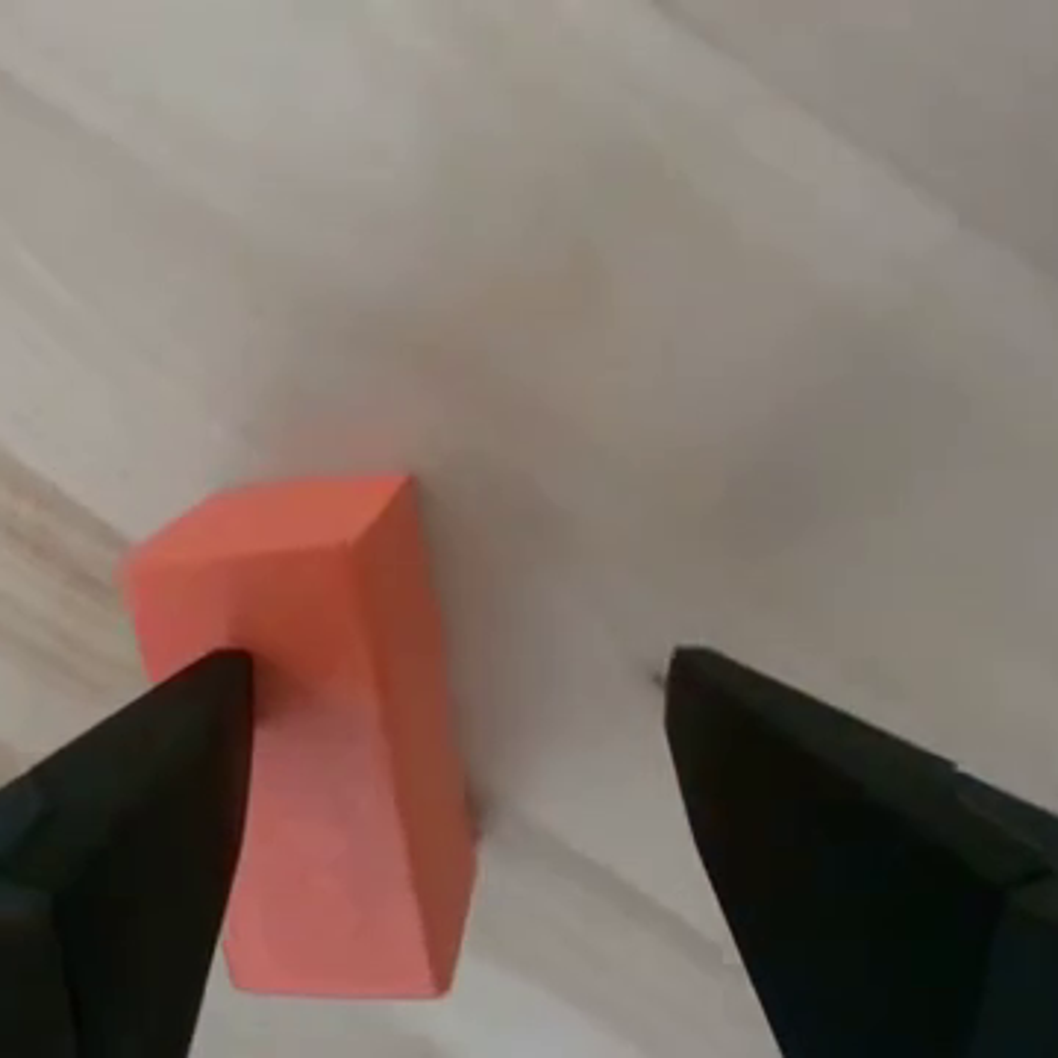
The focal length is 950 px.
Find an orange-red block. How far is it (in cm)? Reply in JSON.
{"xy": [280, 574], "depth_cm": 10.2}
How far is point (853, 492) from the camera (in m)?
0.111
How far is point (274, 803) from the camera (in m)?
0.111
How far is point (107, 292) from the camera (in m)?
0.125
